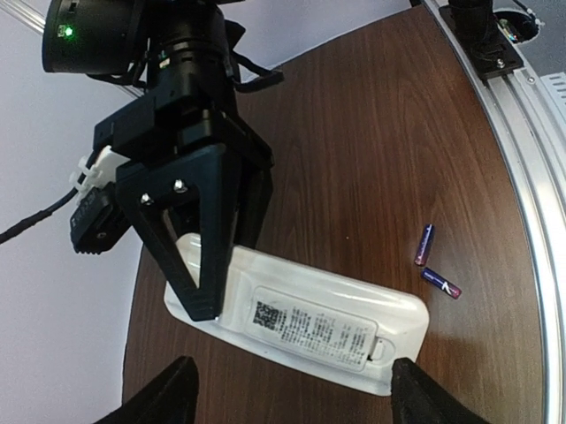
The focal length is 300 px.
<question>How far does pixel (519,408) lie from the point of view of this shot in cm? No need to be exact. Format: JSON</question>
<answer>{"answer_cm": 17}</answer>
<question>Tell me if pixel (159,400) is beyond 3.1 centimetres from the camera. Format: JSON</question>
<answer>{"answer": true}</answer>
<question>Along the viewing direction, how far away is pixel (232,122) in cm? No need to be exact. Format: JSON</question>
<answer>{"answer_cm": 14}</answer>
